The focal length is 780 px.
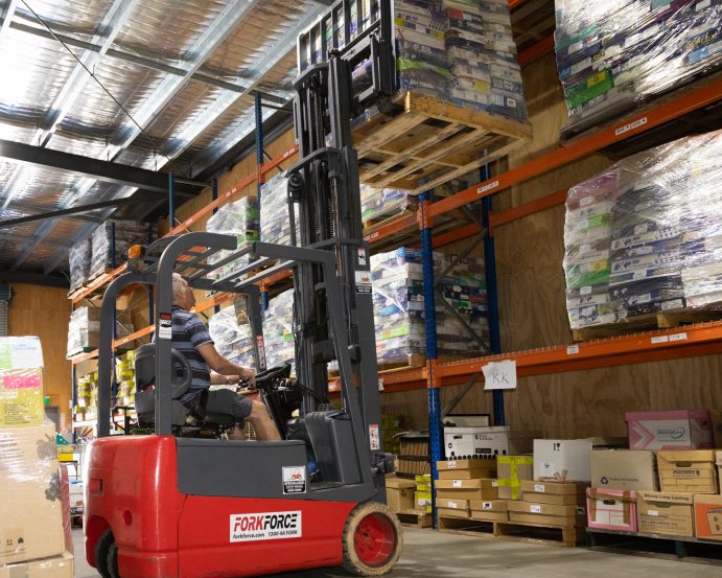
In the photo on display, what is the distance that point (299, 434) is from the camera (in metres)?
4.83

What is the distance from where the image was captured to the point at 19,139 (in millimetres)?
10980

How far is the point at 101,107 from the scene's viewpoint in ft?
33.9

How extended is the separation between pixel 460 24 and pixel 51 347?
14.7 m

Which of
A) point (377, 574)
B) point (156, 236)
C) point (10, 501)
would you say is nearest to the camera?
point (10, 501)

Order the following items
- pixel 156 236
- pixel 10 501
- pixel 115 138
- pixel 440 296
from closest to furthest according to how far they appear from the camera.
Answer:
pixel 10 501 < pixel 440 296 < pixel 115 138 < pixel 156 236

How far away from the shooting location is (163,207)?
14376mm

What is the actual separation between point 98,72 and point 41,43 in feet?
2.59

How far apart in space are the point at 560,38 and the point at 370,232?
273 cm

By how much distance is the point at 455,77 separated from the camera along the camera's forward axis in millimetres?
5479

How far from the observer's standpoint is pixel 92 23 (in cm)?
830

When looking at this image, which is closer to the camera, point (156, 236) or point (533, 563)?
point (533, 563)

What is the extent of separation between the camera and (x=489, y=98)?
560cm

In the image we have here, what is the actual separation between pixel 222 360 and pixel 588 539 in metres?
2.95

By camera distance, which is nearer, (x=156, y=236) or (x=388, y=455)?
(x=388, y=455)

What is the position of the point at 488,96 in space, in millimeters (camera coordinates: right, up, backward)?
(908, 1370, -5604)

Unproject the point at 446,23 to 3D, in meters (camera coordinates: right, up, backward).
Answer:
(0.60, 1.87, -5.52)

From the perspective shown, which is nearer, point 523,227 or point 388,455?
point 388,455

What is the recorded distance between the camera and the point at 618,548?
17.6ft

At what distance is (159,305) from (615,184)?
9.82 feet

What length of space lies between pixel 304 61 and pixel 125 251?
26.6 feet

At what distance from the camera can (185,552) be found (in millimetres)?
3957

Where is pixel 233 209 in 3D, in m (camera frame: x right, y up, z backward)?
(-1.58, 0.99, -9.68)
